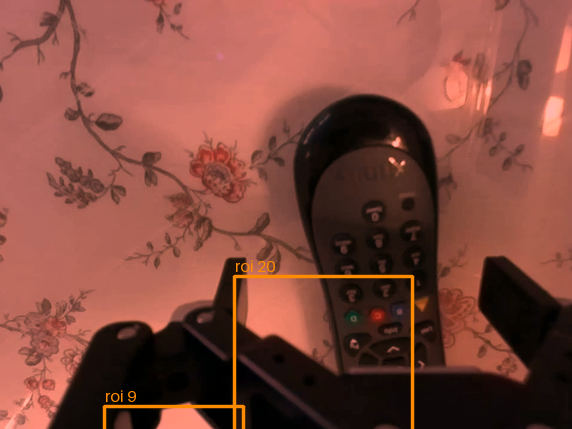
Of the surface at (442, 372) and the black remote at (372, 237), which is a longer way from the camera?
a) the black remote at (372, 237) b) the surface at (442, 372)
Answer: a)
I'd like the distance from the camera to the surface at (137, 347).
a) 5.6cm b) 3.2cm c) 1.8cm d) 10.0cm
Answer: d)
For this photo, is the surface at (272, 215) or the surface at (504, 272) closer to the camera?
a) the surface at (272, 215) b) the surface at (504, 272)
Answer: b)
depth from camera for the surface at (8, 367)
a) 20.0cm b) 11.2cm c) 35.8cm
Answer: a)
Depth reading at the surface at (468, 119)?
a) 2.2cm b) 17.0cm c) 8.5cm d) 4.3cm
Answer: b)
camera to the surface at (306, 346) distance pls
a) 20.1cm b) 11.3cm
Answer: a)
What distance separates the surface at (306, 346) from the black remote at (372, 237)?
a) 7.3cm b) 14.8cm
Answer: a)
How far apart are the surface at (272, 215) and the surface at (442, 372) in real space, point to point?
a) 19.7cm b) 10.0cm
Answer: b)
